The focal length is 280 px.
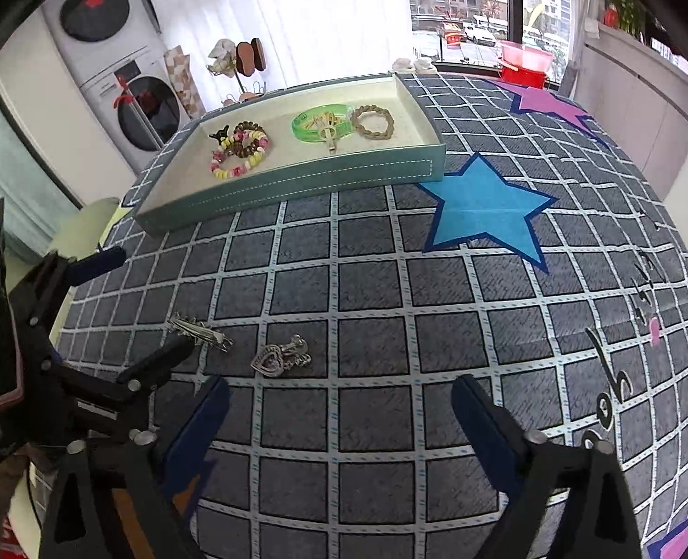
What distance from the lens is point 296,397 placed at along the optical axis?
0.460ft

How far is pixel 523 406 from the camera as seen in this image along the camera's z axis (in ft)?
0.38

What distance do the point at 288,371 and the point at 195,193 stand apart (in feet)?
0.55

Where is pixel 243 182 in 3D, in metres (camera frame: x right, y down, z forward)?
(-0.079, -0.078, 0.205)

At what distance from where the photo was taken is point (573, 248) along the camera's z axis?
0.519 ft

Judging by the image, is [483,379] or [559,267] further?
[559,267]

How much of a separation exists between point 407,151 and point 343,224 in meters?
0.07

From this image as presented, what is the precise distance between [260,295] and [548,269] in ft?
0.64

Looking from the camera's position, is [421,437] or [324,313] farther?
[324,313]

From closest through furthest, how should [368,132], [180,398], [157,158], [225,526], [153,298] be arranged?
[225,526]
[180,398]
[153,298]
[368,132]
[157,158]

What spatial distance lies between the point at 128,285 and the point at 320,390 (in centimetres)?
21.9

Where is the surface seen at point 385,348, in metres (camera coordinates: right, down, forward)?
(0.022, 0.037, 0.147)

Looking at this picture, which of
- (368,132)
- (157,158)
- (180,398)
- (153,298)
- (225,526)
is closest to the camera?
(225,526)

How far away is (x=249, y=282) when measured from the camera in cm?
18.8

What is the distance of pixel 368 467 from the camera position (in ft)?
0.38

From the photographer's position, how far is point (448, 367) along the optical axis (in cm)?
13.5

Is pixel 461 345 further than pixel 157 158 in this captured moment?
No

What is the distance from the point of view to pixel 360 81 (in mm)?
307

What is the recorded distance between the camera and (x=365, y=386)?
13.8cm

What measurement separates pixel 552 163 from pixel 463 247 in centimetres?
17.0

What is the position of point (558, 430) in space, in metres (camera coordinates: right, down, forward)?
(0.116, 0.078, 0.102)

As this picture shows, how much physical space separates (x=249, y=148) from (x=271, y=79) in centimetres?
175.9

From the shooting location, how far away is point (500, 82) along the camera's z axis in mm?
338
